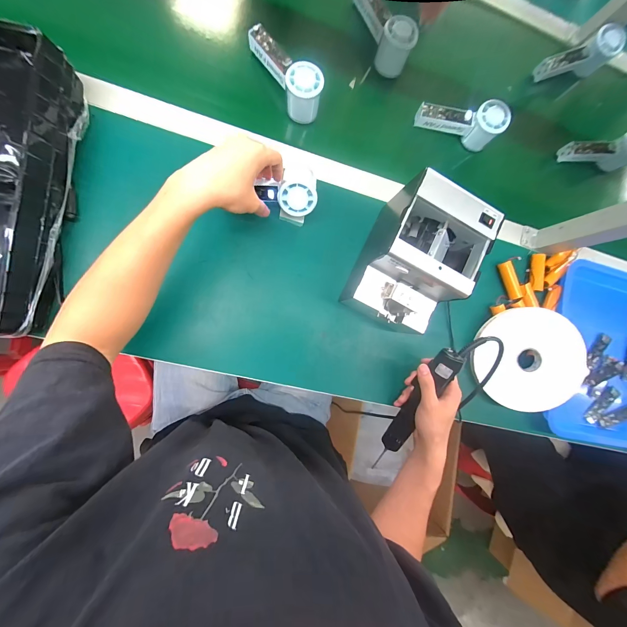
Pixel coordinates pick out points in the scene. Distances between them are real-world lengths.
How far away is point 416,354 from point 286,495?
323 millimetres

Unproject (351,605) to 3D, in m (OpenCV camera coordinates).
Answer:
(0.029, 0.223, 0.213)

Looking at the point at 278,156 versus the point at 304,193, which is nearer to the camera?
the point at 278,156

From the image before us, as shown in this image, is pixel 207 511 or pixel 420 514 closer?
pixel 207 511

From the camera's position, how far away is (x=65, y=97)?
1.214 feet

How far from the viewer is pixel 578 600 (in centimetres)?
67.6

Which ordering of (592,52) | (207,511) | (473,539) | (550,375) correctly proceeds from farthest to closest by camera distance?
(473,539) → (592,52) → (550,375) → (207,511)

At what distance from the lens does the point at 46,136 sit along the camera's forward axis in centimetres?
35.8

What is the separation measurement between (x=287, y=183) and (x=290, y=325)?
0.706 feet

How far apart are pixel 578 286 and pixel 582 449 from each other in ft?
1.712

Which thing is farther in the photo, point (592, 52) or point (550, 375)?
point (592, 52)

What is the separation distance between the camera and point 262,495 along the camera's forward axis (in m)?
0.285

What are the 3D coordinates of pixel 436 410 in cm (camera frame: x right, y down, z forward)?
(18.1, 14.2, 40.8)

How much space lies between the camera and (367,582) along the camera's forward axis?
0.787ft

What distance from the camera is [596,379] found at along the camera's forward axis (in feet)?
1.791

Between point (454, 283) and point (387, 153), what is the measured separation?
440 mm

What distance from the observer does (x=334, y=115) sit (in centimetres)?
64.2

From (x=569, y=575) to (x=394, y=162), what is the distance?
3.570 feet

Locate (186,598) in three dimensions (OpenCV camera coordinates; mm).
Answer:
(-79, 177, 173)

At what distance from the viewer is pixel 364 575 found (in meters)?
0.246

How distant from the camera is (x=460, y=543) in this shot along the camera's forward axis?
1.320 m

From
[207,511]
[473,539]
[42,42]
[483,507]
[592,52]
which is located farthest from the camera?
[473,539]

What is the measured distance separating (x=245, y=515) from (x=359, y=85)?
2.393 ft
